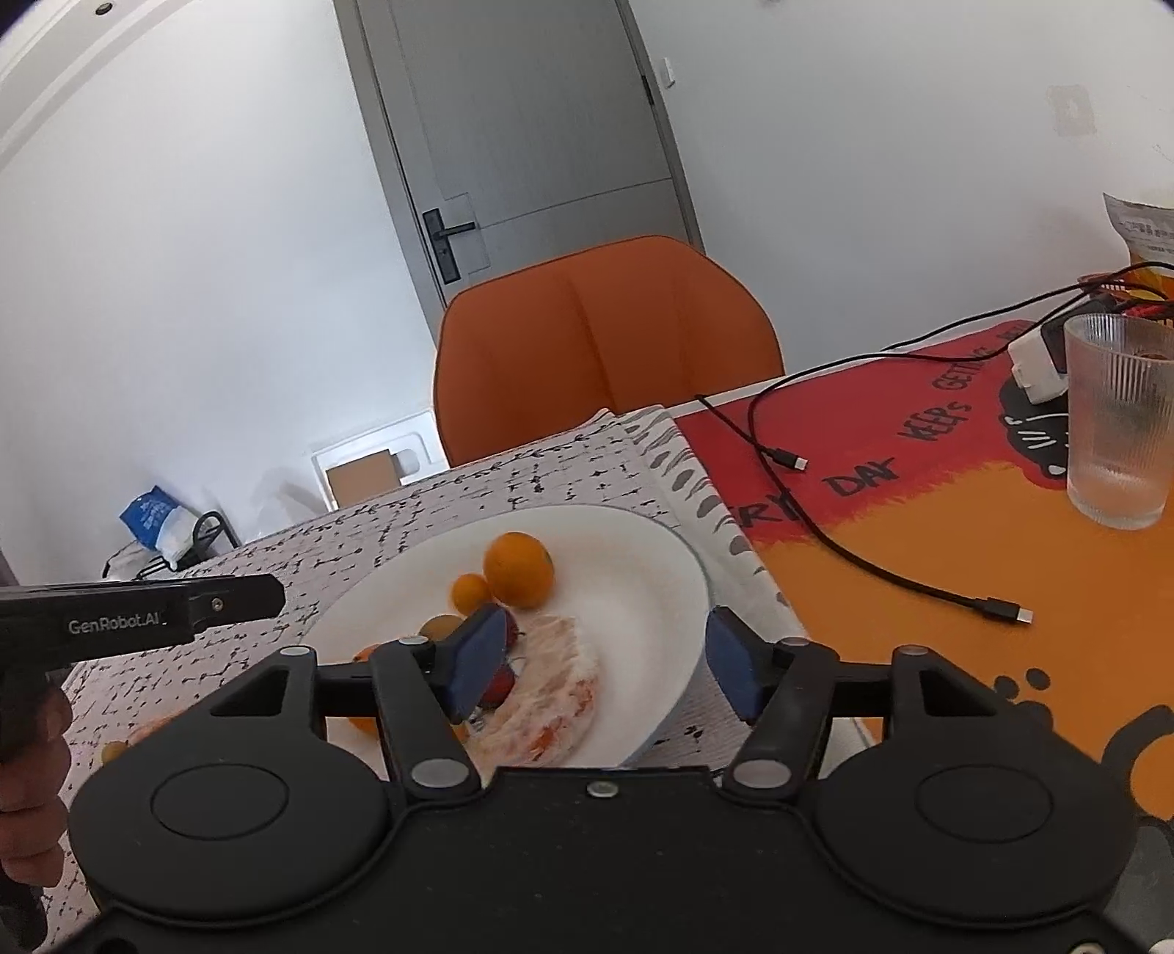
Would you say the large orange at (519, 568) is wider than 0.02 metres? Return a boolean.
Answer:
True
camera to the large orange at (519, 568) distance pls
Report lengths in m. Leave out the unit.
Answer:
0.261
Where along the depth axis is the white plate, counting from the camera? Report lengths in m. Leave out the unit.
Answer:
0.247
